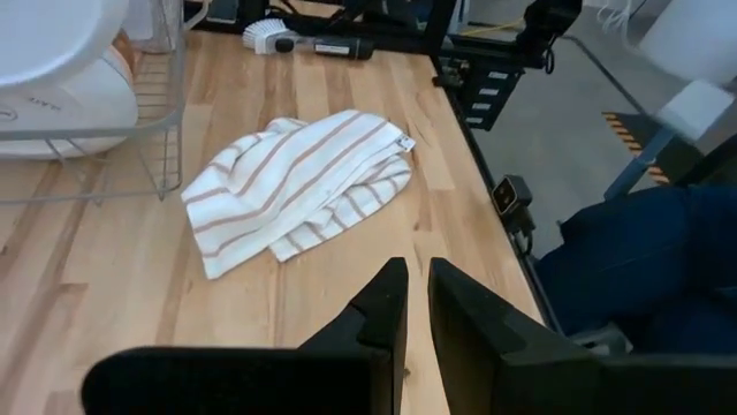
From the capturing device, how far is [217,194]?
0.367 metres

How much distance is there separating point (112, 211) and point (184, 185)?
8.3 centimetres

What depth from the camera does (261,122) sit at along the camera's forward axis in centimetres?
57.0

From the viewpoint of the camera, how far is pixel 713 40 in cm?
284.5

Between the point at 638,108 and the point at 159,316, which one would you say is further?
the point at 638,108

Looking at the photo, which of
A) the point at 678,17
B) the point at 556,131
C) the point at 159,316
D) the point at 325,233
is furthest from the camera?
the point at 678,17

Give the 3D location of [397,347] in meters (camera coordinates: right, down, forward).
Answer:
(0.005, 0.026, 0.072)

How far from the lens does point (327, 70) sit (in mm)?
695

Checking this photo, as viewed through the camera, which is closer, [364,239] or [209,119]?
[364,239]

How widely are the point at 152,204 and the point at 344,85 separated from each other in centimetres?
38.4

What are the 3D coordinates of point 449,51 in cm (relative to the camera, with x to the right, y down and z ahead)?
(16.8, -34.6, 80.1)

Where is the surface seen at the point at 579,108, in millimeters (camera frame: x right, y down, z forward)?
(1341, -663, 2387)

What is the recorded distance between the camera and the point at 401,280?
0.088 metres

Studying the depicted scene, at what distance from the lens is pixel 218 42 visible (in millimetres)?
685

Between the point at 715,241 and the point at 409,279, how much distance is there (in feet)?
2.238

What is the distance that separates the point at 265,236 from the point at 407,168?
218 mm

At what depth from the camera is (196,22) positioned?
2.162 ft

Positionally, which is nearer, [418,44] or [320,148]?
[320,148]

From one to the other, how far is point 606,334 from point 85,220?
1.060 metres

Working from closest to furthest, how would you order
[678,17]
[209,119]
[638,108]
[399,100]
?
[209,119], [399,100], [638,108], [678,17]

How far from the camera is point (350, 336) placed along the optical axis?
63 mm

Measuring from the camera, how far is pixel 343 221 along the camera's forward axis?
47.6 centimetres

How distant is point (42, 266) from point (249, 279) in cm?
20.3
